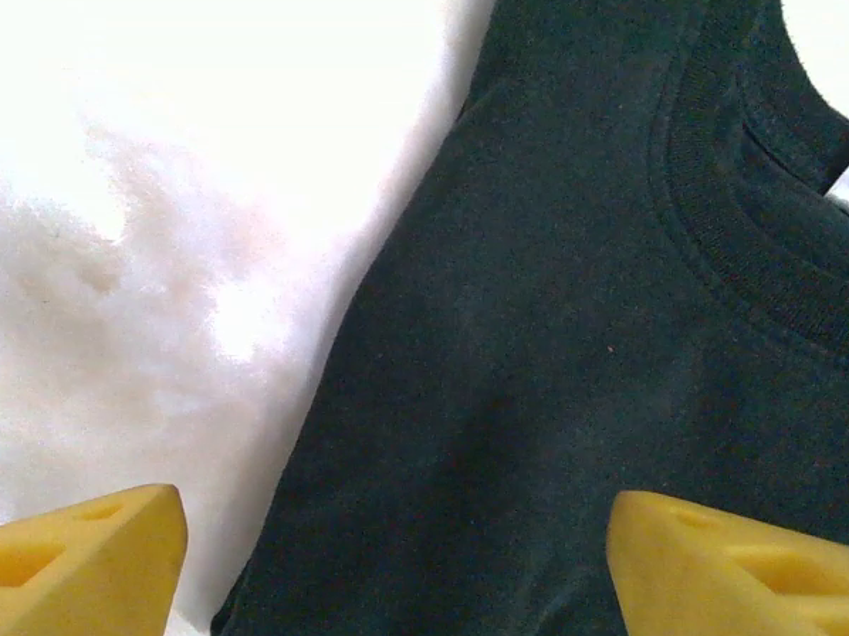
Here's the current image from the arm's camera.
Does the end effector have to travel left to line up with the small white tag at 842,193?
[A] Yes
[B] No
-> [B]
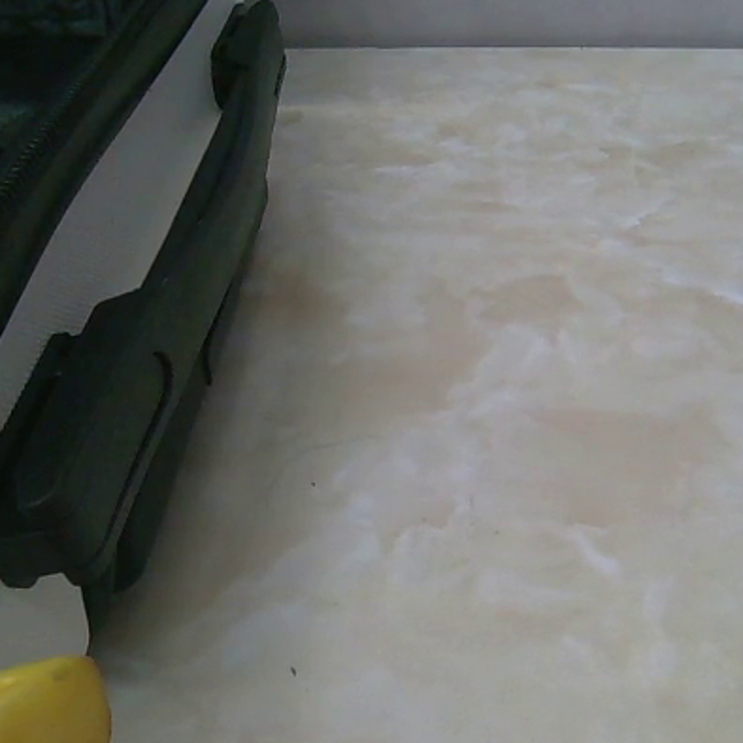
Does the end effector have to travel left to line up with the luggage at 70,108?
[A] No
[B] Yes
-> [B]
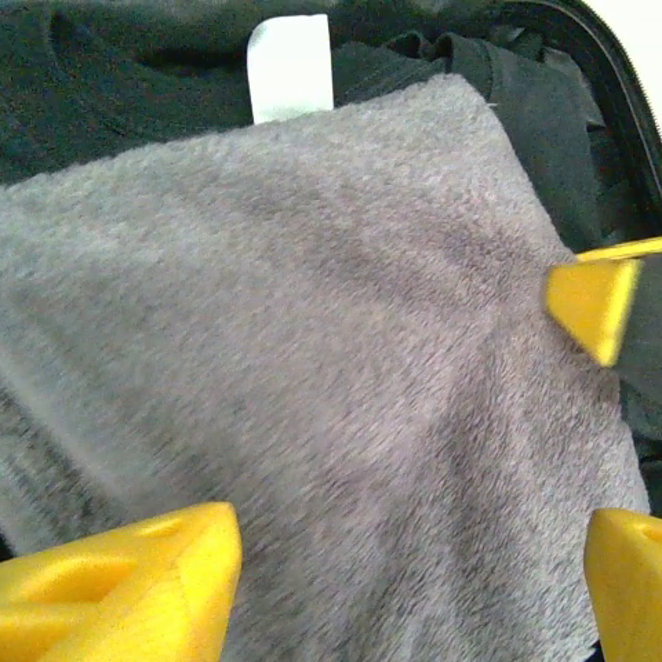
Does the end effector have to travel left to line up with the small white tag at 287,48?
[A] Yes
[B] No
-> [A]
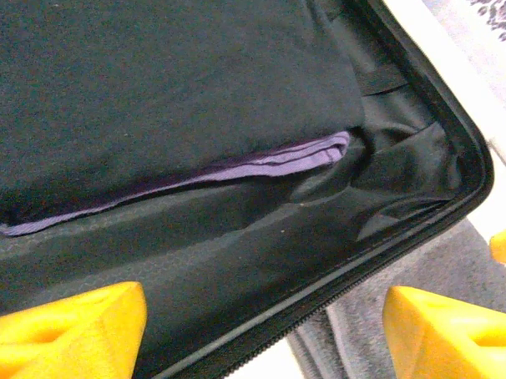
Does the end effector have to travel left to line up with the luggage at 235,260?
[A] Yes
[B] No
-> [A]
